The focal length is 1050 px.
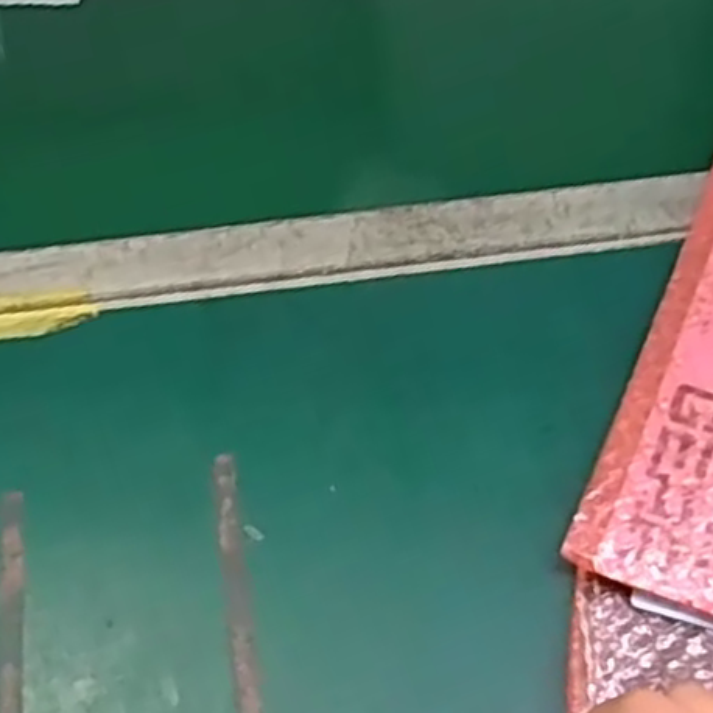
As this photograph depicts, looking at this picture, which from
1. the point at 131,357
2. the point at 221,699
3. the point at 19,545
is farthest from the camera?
the point at 131,357

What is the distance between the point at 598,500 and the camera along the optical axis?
0.396 metres

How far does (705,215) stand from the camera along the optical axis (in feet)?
1.558

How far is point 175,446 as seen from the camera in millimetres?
437

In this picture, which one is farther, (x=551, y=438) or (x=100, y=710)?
(x=551, y=438)

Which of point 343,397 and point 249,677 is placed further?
point 343,397

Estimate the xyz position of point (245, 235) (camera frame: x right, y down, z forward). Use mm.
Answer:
(-51, -54, 503)

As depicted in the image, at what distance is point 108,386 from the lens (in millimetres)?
455

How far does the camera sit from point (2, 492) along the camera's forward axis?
17.09 inches

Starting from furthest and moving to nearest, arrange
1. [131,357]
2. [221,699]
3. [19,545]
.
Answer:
[131,357]
[19,545]
[221,699]

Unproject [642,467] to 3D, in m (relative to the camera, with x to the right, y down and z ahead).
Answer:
(0.112, 0.043, 0.405)

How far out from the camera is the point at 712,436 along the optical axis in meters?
0.410

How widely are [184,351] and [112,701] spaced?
6.02 inches

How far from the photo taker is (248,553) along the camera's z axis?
1.338 ft

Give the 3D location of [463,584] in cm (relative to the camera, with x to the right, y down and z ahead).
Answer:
(4.1, 8.7, 39.5)

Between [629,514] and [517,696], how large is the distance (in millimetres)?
82

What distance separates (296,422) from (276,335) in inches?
1.78

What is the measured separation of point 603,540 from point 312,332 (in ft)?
0.523

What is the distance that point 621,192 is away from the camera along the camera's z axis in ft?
1.654

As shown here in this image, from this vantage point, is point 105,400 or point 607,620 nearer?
point 607,620

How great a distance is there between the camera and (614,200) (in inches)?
19.77

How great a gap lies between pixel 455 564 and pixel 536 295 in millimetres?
136

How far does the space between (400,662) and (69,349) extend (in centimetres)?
20.1
